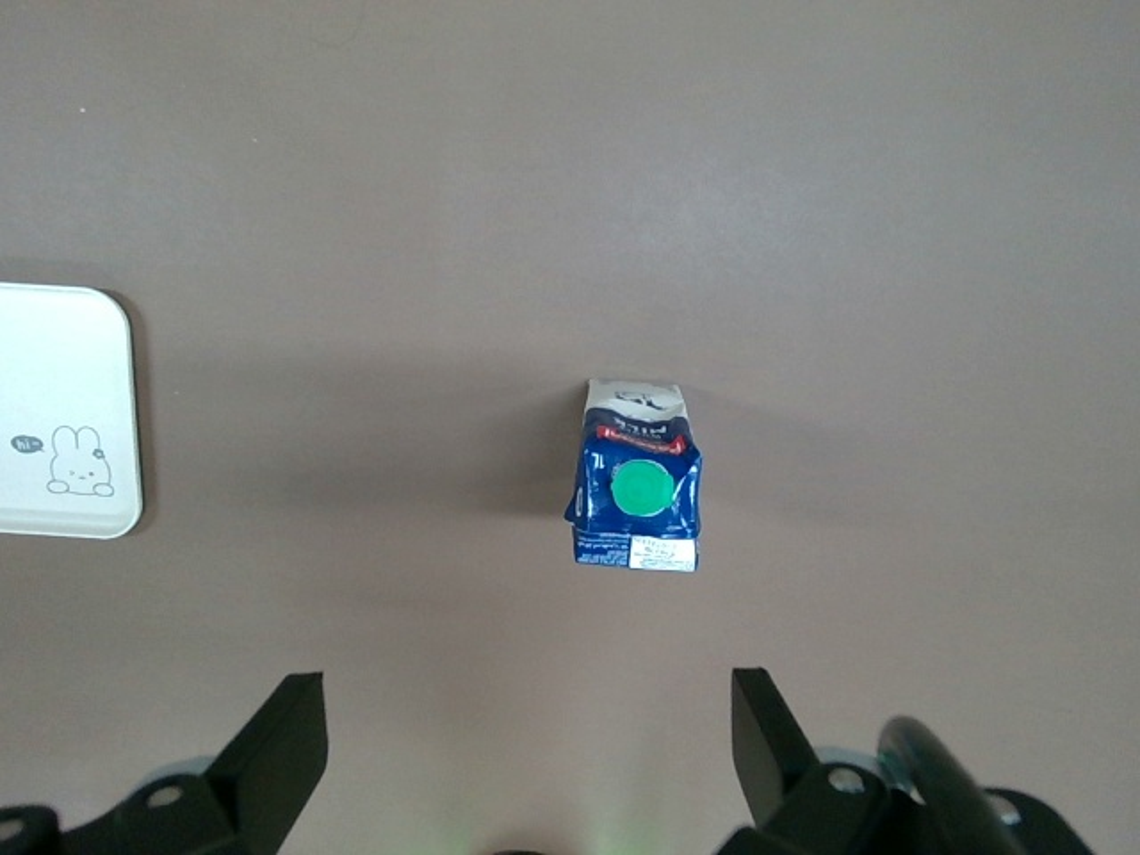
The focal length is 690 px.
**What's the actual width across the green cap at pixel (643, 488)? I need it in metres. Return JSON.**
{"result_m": 0.035}

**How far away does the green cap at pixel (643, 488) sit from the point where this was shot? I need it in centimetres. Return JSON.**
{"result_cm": 38.6}

